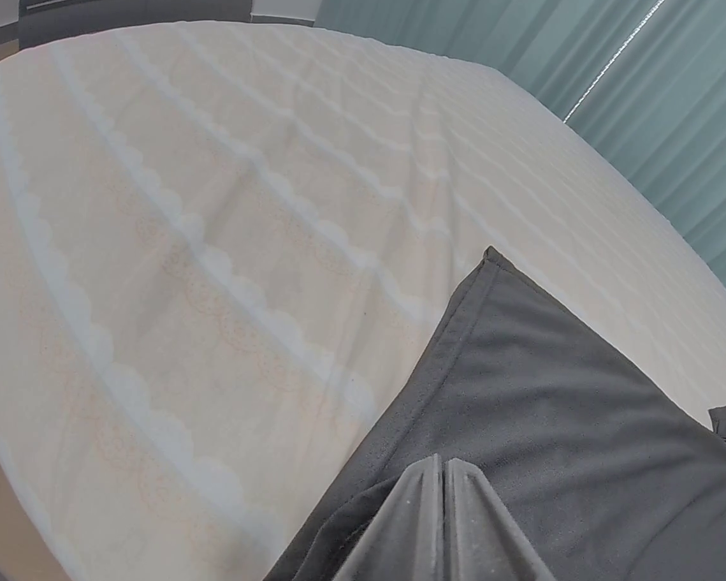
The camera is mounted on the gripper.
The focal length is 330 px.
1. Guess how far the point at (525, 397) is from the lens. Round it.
The point at (525, 397) sits about 19 centimetres away.
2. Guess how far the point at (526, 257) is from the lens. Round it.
The point at (526, 257) sits about 31 centimetres away.
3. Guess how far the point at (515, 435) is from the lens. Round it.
The point at (515, 435) sits about 17 centimetres away.
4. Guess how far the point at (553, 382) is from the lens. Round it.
The point at (553, 382) sits about 21 centimetres away.
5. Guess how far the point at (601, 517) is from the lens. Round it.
The point at (601, 517) sits about 15 centimetres away.
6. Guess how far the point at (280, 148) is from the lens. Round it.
The point at (280, 148) sits about 27 centimetres away.
